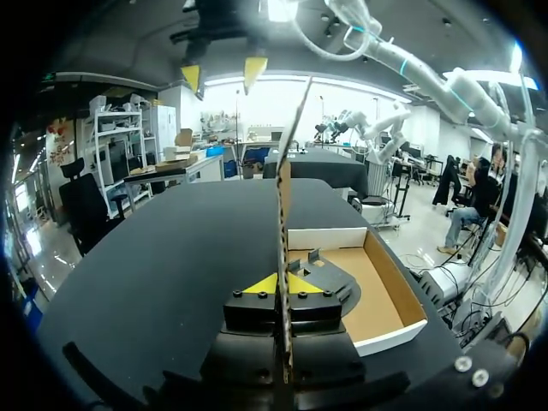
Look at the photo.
Quick one: depth of the box seen at <390, 295>?
Options: 86.4 cm | 180.9 cm | 41.2 cm | 19.7 cm
=> 19.7 cm
What's the depth to the stand seen at <330, 274>?
Options: 93.9 cm | 23.3 cm | 188.6 cm | 46.7 cm
=> 23.3 cm
How far is the surface at <207, 253> located from the stand seen at <330, 274>?
Options: 32.9 cm | 21.2 cm | 13.7 cm
=> 21.2 cm
Is the distance from the camera to the surface at <403, 330> smaller than the distance from the camera to the surface at <207, 253>?
Options: Yes | No
=> Yes
What is the distance between the camera and the surface at <362, 354>?
Options: 12.0 cm | 5.5 cm
=> 12.0 cm
Where along the depth axis is the surface at <170, 81>, counting from the camera?
Options: 597.4 cm | 277.4 cm
=> 277.4 cm
